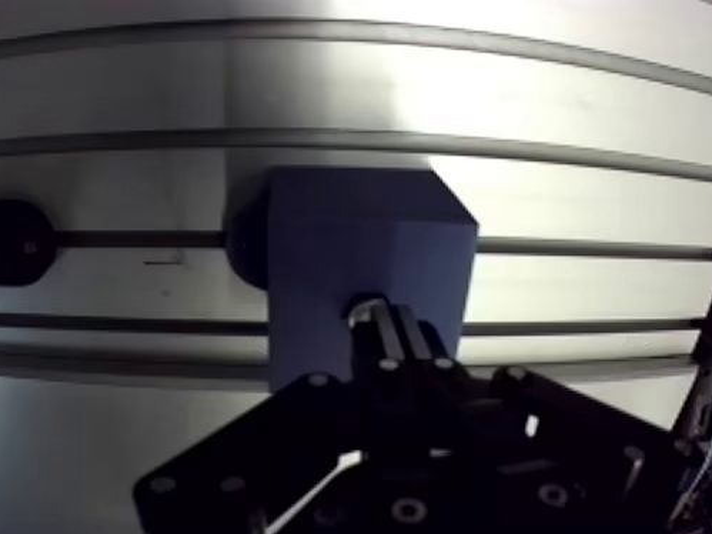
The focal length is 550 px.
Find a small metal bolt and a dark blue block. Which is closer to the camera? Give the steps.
Small metal bolt: pixel (161, 486), depth ≈ 9.4 cm
Dark blue block: pixel (371, 227), depth ≈ 18.6 cm
Depths: 9.4 < 18.6
Answer: small metal bolt
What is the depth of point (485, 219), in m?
0.258
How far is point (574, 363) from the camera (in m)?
0.298
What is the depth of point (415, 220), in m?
0.188
